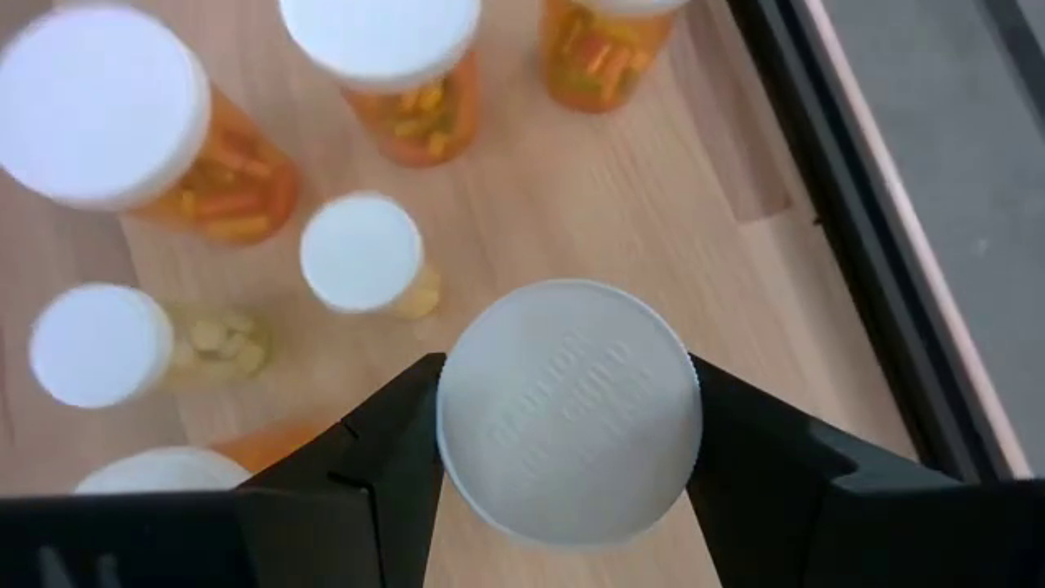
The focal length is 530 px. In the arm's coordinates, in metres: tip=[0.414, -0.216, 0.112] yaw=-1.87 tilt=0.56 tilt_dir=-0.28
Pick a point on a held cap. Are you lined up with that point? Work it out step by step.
Held cap: pixel (570, 414)
Spot straight below the gripper: (574, 382)
Error right in the image ≈ -0.002 m
Error up in the image ≈ -0.006 m
Image right, in the arm's axes = (cos(yaw), sin(yaw)) = (cos(-1.87), sin(-1.87)) = (-0.295, -0.956)
Image up, in the arm's axes = (-sin(yaw), cos(yaw)) = (0.956, -0.295)
Move = error right × image right + error up × image up = -0.002 × (-0.295, -0.956) + (-0.006) × (0.956, -0.295) = (-0.005, 0.004) m
New position = tip + move = (0.414, -0.216) + (-0.005, 0.004) = (0.409, -0.212) m
Length of the move = √((-0.005)² + 0.004²) = 0.006 m
Lined up (within 0.02 m)? 0.006 < 0.02, so yes
